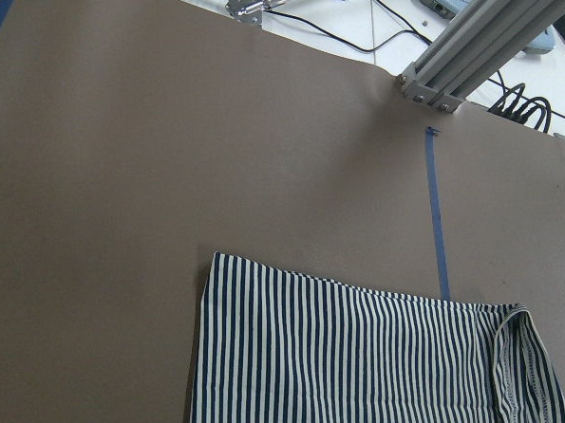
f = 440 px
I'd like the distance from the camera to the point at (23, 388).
I'd estimate 9.8 inches.
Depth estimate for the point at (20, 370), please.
Around 9.9 inches.
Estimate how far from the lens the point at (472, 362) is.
I'd estimate 14.5 inches.
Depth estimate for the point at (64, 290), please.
It's roughly 10.9 inches from the lens.
